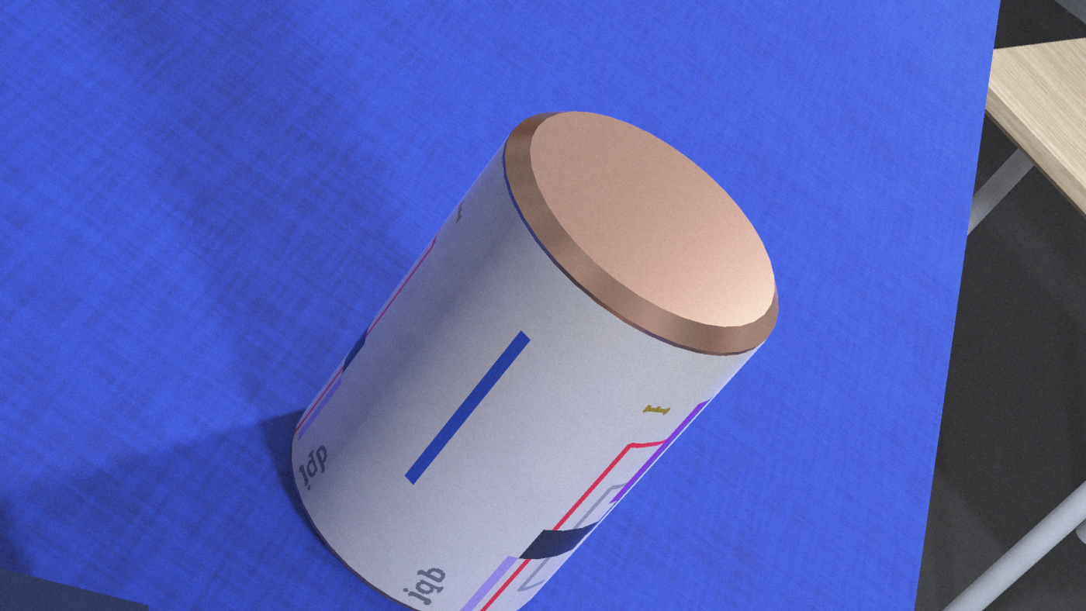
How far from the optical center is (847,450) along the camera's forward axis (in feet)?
2.100

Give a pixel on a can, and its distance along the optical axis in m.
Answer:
(531,365), 0.429 m

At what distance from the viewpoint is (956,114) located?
0.889m

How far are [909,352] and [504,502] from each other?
0.296 metres

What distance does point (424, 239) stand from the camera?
23.24 inches

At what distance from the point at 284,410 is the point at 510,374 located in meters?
0.093

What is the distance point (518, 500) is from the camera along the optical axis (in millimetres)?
450

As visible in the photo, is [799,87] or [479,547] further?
[799,87]

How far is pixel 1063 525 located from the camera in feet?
6.648

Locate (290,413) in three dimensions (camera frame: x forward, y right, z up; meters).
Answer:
(0.504, -0.064, -0.027)

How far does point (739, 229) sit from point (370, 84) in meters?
0.205

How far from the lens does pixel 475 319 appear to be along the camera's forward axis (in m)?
0.433

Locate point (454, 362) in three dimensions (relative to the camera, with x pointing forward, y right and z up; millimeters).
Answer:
(439, -19, -13)

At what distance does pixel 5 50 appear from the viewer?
1.777ft

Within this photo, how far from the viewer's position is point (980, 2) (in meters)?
1.010

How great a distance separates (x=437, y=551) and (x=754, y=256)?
0.101m

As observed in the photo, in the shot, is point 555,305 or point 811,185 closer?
point 555,305

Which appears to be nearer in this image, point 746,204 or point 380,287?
point 380,287
